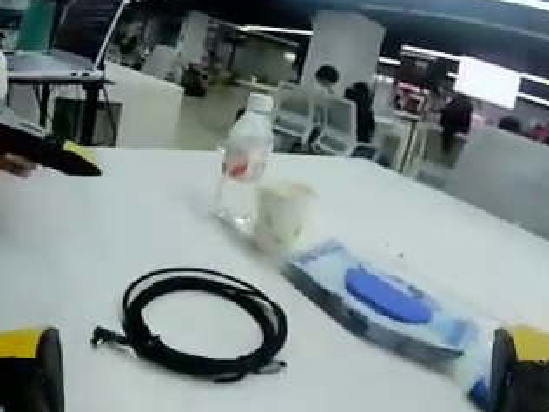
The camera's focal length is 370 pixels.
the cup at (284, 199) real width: 5.9 cm.
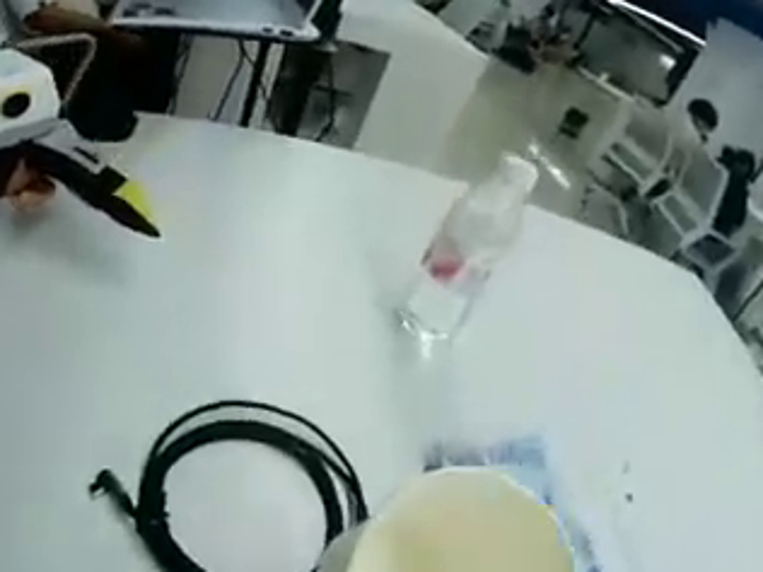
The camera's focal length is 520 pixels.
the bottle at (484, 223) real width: 5.0 cm.
